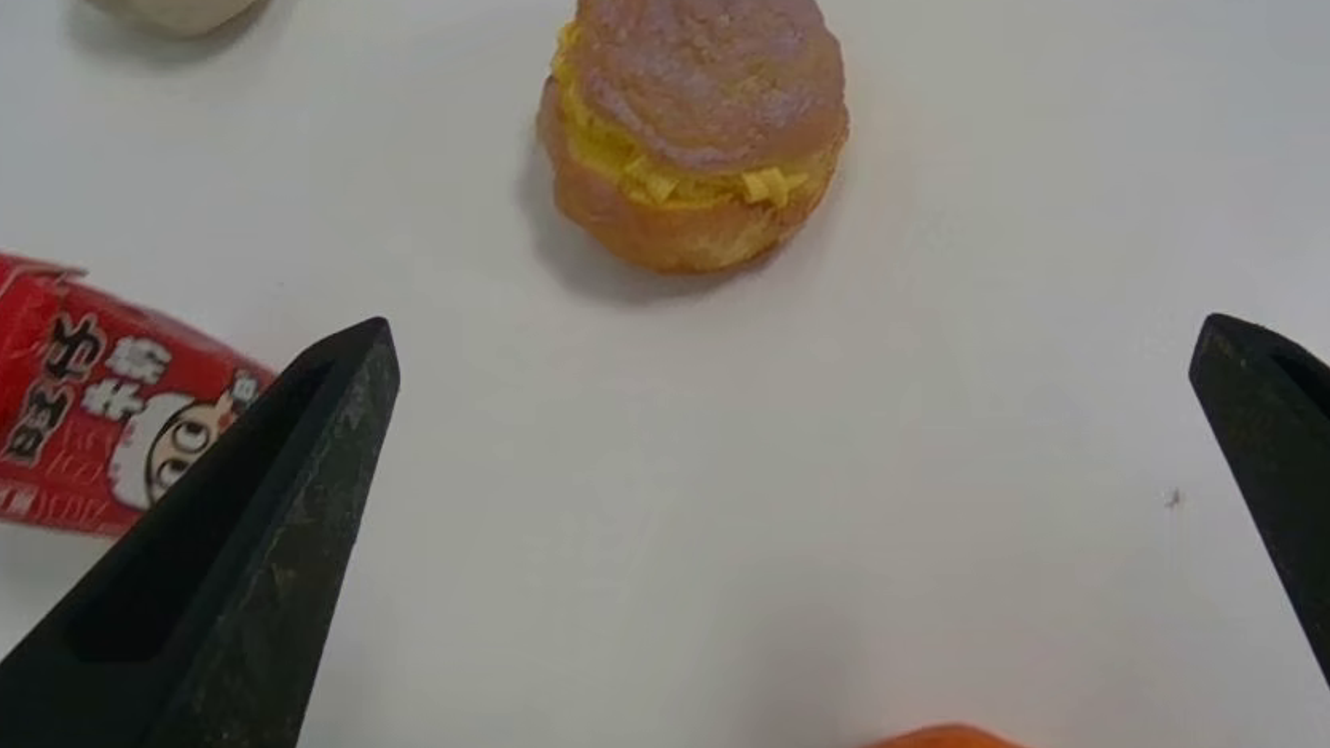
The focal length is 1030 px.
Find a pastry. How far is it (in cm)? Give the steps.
Pixel: (692, 98)
Edge pixels: (554, 57), (837, 155)
Size in pixels = sqrt((837 - 554)^2 + (155 - 57)^2) = 299 px
Physical size: about 6.8 cm
Depth = focal length * physical size / size in pixels = 1030 * 6.8 / 299 = 23.4 cm
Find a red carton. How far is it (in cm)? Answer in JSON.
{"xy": [40, 405], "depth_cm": 20.1}
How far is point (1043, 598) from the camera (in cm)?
23.5
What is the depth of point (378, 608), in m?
0.258
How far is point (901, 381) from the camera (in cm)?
25.2
